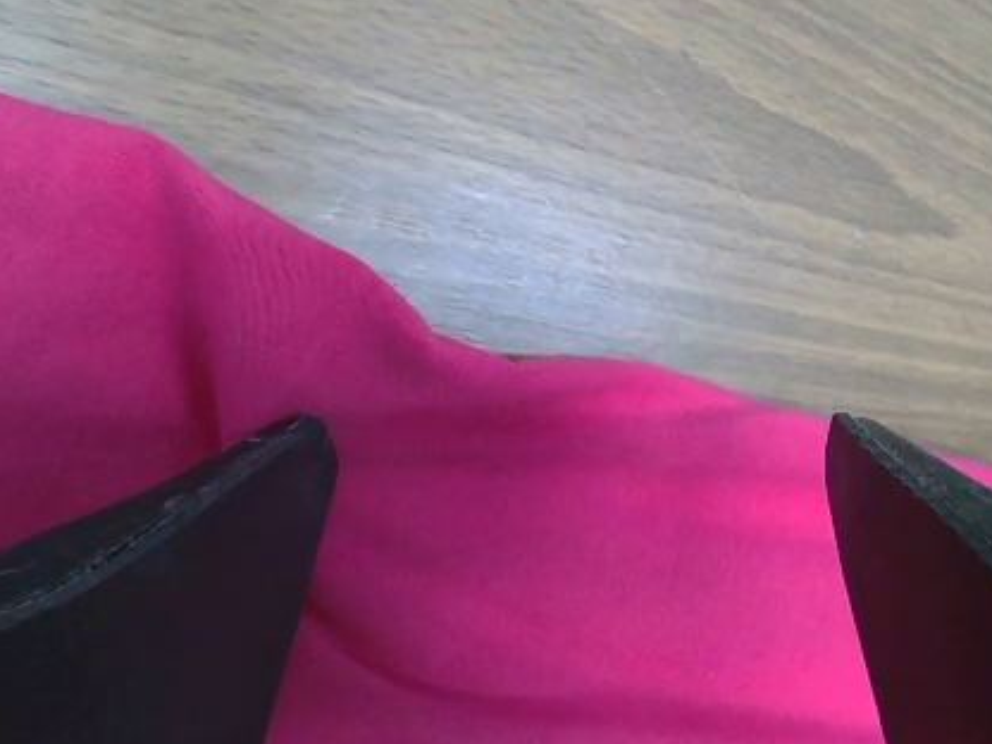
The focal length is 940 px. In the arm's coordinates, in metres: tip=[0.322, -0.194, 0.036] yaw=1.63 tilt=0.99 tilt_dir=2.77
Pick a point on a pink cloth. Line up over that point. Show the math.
Pink cloth: at (573, 676)
Going straight down, the gripper lands at: (514, 426)
Gap right in the picture: about 0.013 m
Gap up in the picture: about -0.048 m
Picture right, in the arm's axes = (cos(yaw), sin(yaw)) = (cos(1.63), sin(1.63)) = (-0.059, 0.998)
Picture up, in the arm's axes = (-sin(yaw), cos(yaw)) = (-0.998, -0.059)
Move = gap right * picture right + gap up * picture up = 0.013 * (-0.059, 0.998) + (-0.048) * (-0.998, -0.059) = (0.047, 0.016) m
Target = tip + move = (0.322, -0.194) + (0.047, 0.016) = (0.369, -0.178) m
Length of the move = sqrt(0.047^2 + 0.016^2) = 0.050 m
Lined up before moving (within 0.02 m)? 0.050 >= 0.02, so no
